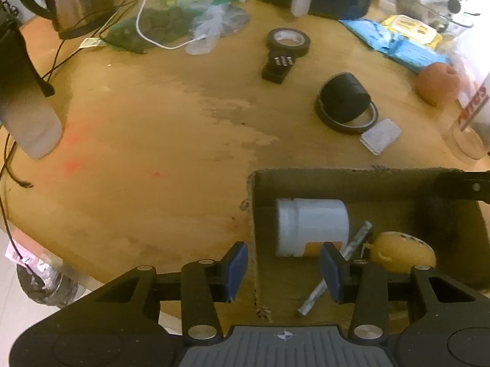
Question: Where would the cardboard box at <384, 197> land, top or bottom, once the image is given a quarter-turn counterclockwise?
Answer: Top.

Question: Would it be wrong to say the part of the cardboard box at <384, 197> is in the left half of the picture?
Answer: Yes.

